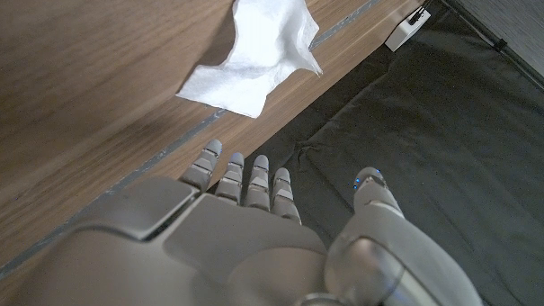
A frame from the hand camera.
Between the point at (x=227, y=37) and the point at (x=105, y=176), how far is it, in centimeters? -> approximately 16.9 centimeters
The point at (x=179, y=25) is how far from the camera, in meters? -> approximately 0.141 meters
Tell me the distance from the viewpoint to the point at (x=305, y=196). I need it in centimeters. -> approximately 50.4 centimeters
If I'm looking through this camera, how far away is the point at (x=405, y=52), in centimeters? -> approximately 64.8 centimeters
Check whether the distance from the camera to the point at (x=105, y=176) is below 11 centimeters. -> no
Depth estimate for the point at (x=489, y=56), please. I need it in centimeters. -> approximately 66.3 centimeters
